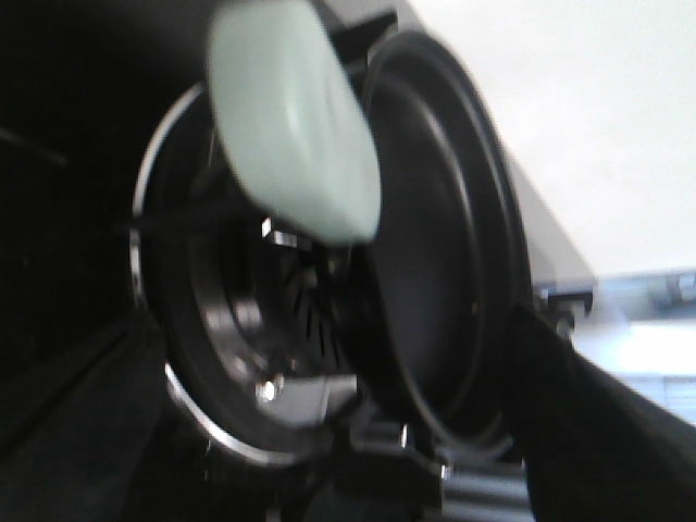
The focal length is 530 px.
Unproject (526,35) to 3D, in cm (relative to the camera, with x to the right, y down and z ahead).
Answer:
(15.9, -18.0, 48.0)

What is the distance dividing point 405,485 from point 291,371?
0.063 m

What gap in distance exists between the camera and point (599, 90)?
0.547 meters

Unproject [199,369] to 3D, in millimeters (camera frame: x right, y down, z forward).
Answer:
(-51, 45, 183)

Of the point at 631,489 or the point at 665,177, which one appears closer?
the point at 631,489

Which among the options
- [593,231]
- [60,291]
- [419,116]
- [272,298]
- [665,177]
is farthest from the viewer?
[593,231]

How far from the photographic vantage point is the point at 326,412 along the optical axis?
243mm

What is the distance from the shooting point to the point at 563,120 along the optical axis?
0.600 meters

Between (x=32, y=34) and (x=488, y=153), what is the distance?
0.670 feet

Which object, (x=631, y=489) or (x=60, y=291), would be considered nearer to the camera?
(x=631, y=489)

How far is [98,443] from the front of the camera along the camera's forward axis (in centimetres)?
8.3

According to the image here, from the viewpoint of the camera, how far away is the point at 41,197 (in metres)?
0.161

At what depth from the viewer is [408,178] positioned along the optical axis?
0.825ft

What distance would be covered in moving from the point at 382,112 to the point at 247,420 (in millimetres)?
135

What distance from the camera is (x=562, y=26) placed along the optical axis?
0.468m

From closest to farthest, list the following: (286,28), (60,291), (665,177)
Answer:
(286,28)
(60,291)
(665,177)

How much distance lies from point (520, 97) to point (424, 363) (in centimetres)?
41.4

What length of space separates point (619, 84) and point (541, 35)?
0.117 metres

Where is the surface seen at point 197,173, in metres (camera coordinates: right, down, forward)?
(-0.054, -0.023, 0.190)

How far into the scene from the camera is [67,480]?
0.075 meters

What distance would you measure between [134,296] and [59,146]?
5.3 centimetres

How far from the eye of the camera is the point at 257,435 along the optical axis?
7.98 inches

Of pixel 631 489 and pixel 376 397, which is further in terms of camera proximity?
pixel 376 397
